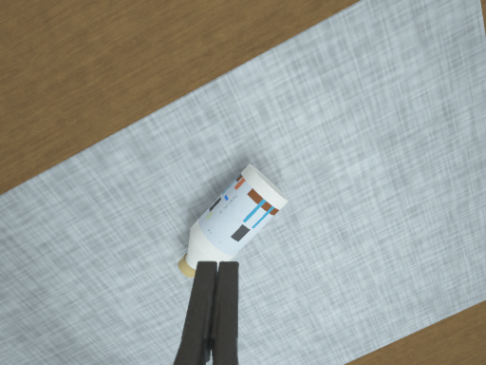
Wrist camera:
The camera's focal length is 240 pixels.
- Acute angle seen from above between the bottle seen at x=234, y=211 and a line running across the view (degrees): 47°
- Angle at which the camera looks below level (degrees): 73°
